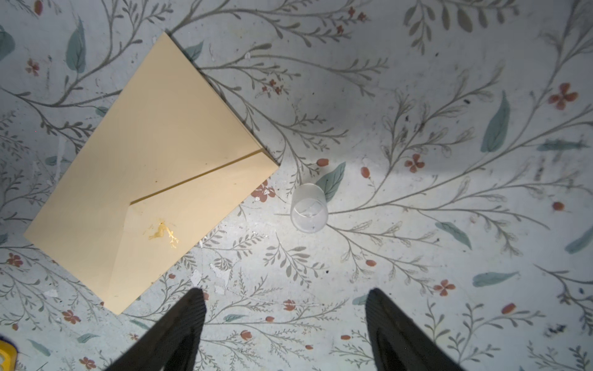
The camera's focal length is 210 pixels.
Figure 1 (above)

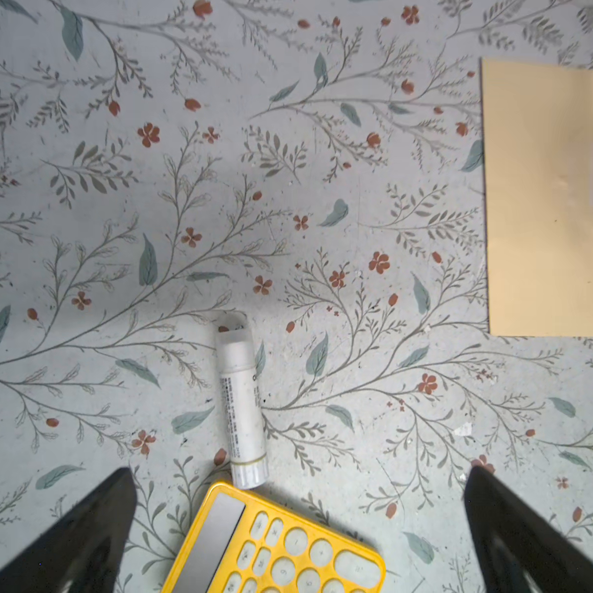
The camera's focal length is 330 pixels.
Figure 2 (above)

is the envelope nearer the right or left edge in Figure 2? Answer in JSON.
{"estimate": "right"}

